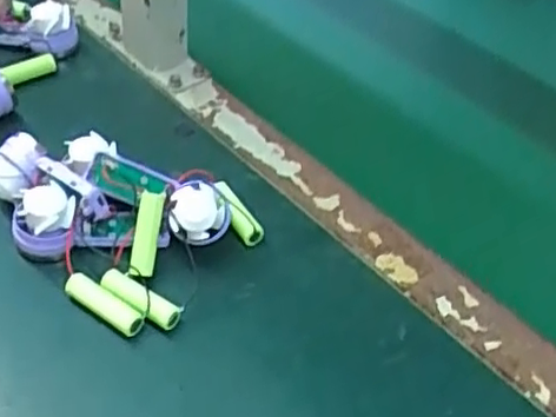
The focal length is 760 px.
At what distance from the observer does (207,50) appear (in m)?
0.928

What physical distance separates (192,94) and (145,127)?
1.91 inches

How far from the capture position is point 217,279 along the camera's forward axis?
18.56 inches

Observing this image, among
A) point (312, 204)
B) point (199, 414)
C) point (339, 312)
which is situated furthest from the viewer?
point (312, 204)

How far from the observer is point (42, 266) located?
472 millimetres

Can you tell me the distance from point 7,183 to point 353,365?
249 millimetres

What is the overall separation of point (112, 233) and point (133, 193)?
30mm

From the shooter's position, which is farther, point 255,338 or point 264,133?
point 264,133

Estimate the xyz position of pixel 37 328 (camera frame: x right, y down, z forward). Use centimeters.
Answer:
(-13.9, 6.9, 43.9)

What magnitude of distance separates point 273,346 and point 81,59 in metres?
0.326

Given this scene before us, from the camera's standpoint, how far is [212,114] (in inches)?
22.79

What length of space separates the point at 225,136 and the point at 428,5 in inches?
17.45

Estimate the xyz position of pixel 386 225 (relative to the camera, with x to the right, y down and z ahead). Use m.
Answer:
(0.072, 0.011, 0.502)

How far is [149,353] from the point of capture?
0.431 meters

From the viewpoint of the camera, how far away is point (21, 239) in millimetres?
461

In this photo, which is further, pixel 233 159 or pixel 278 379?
pixel 233 159

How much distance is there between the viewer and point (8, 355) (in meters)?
0.424

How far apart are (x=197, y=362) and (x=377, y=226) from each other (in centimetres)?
15.6

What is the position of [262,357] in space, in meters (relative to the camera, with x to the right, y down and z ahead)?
(-0.009, 0.082, 0.419)

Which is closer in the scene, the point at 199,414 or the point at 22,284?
the point at 199,414

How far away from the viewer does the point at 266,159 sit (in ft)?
1.801

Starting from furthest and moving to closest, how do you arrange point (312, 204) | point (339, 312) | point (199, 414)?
point (312, 204) → point (339, 312) → point (199, 414)

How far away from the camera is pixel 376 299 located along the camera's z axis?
18.29 inches
